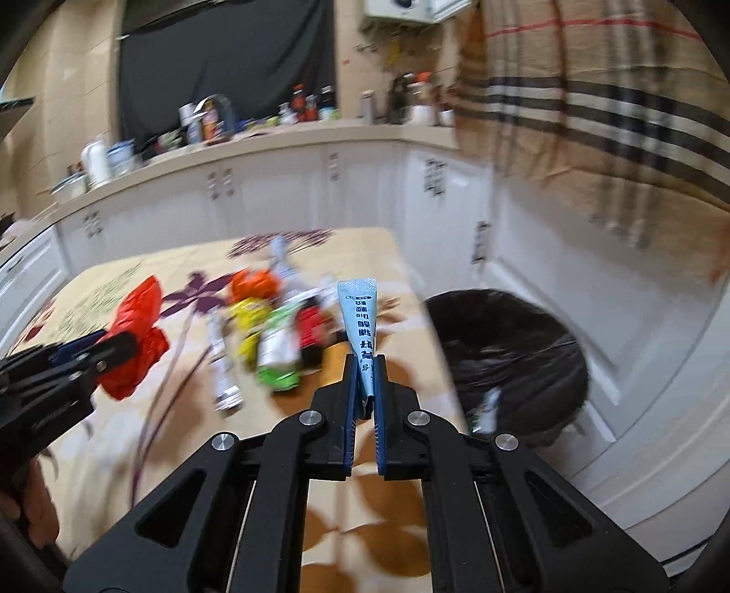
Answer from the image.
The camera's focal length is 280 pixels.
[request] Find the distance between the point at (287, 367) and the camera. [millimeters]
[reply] About 203 millimeters
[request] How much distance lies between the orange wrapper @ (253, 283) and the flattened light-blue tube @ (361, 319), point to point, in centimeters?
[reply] About 17.7 centimeters
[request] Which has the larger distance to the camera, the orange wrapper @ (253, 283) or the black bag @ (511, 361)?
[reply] The black bag
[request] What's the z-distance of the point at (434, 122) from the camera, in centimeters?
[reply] About 114.9 centimeters
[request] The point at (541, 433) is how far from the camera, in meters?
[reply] About 0.217 meters
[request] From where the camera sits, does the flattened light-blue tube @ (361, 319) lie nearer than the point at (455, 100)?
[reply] Yep
